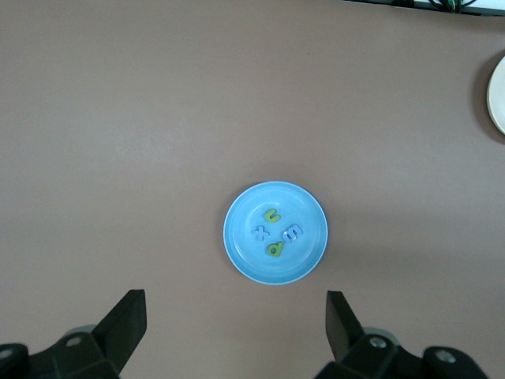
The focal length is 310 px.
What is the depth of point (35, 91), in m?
0.584
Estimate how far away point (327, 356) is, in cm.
62.8
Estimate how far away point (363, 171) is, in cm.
60.9
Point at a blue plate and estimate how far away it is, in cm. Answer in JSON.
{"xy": [238, 229], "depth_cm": 60.1}
